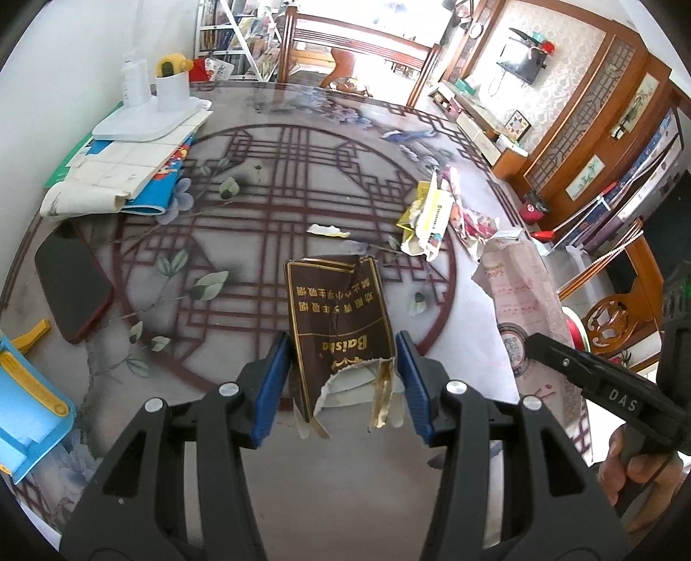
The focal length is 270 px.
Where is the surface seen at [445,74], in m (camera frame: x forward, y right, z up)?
(3.185, 1.627, 3.174)

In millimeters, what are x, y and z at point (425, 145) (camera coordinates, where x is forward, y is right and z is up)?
(495, 170, 263)

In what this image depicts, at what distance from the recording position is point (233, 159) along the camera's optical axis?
0.328 meters

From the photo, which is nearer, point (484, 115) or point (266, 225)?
point (266, 225)

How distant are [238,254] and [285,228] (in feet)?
0.199

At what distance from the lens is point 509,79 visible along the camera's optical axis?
209.2 centimetres

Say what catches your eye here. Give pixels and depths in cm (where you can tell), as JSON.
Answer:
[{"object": "patterned round table", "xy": [259, 206], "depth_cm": 29.2}, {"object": "pink flowered wrapper", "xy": [473, 219], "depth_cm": 33.7}, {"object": "yellow wrapper", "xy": [425, 216], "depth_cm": 30.7}, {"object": "cup", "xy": [172, 92], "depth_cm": 28.2}, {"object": "torn brown cigarette pack", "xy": [341, 319], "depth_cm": 12.4}, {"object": "red case", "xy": [74, 289]}]

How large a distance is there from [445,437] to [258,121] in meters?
0.492

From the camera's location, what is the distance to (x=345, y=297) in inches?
5.10

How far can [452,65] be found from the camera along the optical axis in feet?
9.797

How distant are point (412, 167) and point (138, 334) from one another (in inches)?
17.91

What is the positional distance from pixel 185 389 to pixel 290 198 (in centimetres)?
23.9

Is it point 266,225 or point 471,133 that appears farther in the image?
point 471,133

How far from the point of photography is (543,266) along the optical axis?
0.552 ft

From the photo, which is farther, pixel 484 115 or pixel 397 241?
pixel 484 115

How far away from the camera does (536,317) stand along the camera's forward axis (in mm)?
153

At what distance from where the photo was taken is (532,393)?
14.0cm

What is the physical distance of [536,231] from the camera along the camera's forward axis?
177.3 centimetres
